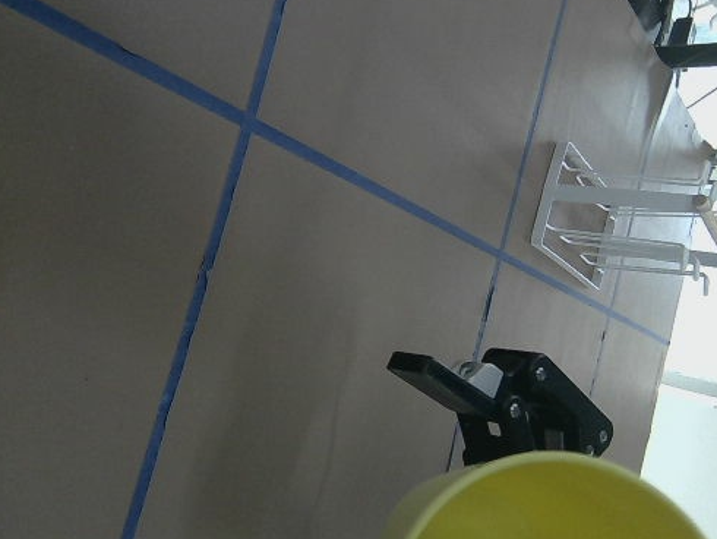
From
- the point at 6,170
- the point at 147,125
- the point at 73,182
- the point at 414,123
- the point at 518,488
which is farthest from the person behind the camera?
the point at 414,123

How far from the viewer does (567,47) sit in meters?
0.80

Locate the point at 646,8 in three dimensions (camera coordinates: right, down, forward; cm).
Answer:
(48.2, -43.9, 114.7)

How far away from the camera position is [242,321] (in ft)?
1.53

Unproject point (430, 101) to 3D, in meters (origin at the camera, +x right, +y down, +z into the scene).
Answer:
(0.064, -0.148, 0.599)

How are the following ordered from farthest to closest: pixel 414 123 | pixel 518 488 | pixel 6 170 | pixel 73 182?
1. pixel 414 123
2. pixel 73 182
3. pixel 6 170
4. pixel 518 488

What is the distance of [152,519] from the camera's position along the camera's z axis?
432 mm

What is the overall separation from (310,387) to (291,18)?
274 mm

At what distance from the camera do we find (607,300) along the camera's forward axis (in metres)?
1.05

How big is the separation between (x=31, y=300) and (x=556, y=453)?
0.894 ft

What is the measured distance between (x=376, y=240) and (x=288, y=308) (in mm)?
111

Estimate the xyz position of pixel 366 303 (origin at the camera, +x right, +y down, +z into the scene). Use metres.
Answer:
(0.007, 0.029, 0.574)

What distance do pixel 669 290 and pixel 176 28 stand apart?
1176 mm

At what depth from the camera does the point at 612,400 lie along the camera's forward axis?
3.754ft

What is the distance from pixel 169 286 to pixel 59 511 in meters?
0.14

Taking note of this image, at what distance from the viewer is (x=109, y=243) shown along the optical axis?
1.233ft

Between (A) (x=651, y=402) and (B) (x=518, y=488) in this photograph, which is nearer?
(B) (x=518, y=488)

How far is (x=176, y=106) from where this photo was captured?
1.297 feet

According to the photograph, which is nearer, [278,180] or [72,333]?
[72,333]

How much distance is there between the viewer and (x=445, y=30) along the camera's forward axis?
23.59 inches

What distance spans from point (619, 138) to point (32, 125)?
33.27 inches

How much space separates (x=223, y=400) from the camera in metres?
0.46

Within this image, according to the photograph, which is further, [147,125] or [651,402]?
[651,402]
